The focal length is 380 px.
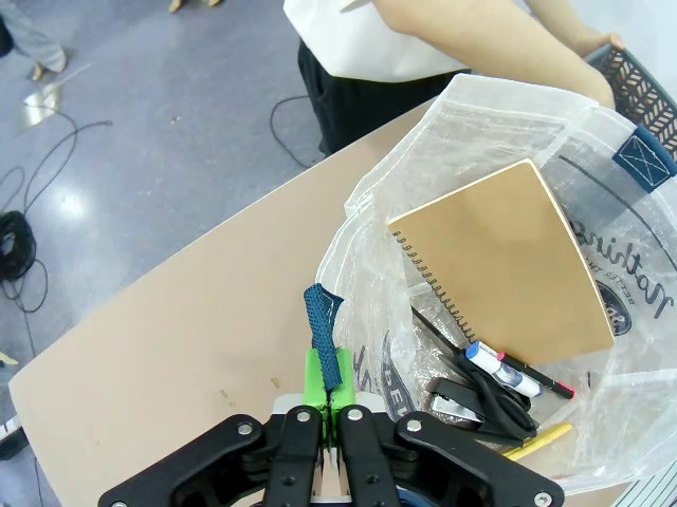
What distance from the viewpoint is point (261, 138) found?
1541 mm

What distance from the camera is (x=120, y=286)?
1406 millimetres

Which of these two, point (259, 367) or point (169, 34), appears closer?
point (259, 367)

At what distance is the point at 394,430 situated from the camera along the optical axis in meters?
0.097

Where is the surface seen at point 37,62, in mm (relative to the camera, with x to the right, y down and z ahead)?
(-2046, -1390, 1840)

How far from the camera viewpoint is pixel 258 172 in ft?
4.914

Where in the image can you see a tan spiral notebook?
[508,263]

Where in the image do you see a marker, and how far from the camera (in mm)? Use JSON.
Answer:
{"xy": [496, 365], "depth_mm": 301}

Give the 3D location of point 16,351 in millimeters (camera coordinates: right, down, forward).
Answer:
(-1525, 435, 1377)

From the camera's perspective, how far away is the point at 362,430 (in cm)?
9.6

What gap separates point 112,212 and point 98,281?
311 millimetres

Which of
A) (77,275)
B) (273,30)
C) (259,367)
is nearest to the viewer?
(259,367)

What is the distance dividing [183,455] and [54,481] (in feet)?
1.669

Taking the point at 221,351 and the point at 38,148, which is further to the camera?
the point at 38,148

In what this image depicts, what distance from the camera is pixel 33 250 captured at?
150.0 cm

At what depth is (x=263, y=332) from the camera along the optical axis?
40.0 centimetres

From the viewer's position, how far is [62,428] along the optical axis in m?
0.382

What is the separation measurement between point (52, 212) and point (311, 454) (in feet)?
6.635

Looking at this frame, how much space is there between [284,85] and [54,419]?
5.275 ft
